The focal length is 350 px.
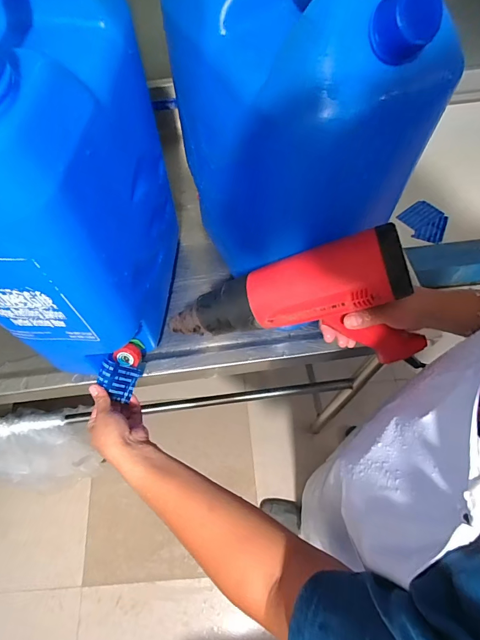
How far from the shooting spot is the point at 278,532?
36.2 centimetres

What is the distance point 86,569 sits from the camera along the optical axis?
1.14 m

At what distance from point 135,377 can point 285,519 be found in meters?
0.92

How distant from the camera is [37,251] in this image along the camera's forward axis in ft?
0.89

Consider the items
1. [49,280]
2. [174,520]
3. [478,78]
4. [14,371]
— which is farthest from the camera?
[478,78]

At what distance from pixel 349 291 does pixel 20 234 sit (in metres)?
0.28

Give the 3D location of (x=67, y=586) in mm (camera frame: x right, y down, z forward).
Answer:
(-570, 872, 1107)

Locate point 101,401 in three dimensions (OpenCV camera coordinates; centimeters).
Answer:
(-18.7, 10.8, 45.6)

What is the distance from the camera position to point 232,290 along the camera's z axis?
0.39 metres

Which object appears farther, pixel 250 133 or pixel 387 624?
pixel 250 133

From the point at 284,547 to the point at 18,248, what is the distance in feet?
1.19

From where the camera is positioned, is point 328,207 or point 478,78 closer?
point 328,207

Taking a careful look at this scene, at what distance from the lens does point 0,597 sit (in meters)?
1.10

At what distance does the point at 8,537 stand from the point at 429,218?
1627 millimetres

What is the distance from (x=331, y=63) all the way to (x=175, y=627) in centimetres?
140.2

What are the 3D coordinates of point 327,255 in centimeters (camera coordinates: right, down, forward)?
(8.2, -6.2, 35.0)

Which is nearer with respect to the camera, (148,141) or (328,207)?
(328,207)

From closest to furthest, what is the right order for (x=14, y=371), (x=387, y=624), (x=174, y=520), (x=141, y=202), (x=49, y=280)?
(x=387, y=624) → (x=49, y=280) → (x=174, y=520) → (x=141, y=202) → (x=14, y=371)

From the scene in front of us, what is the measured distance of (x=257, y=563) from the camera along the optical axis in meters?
0.34

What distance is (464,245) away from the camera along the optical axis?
722 mm

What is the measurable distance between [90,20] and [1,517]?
5.081ft

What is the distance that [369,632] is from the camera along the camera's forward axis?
8.04 inches

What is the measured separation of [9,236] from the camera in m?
0.26
